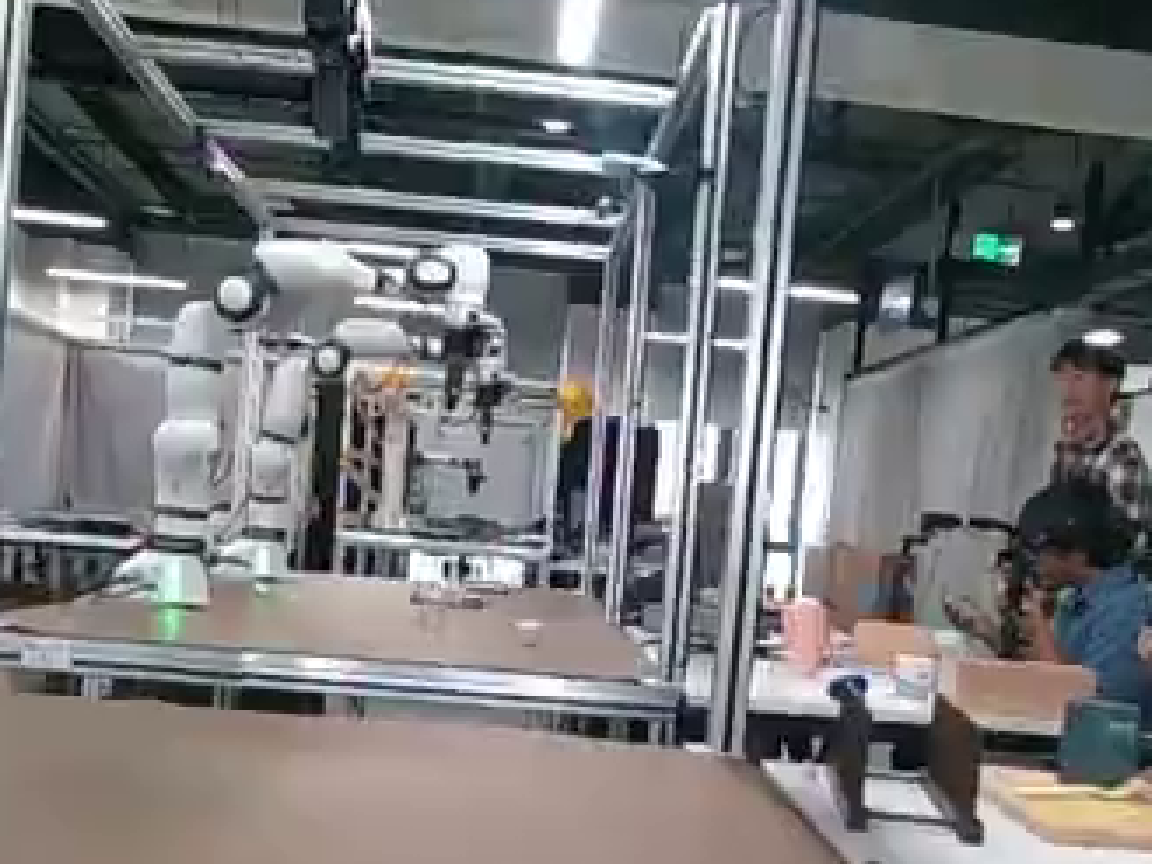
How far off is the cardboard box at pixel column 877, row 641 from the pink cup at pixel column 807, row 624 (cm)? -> About 21.1 cm.
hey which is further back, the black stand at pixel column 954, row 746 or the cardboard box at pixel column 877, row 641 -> The cardboard box.
